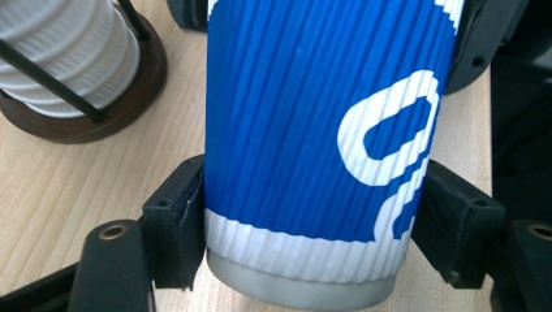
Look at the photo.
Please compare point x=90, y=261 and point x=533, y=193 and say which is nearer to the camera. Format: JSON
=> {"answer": "point x=90, y=261"}
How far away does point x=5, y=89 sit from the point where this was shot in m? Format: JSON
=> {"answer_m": 0.145}
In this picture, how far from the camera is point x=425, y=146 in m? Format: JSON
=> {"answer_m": 0.064}
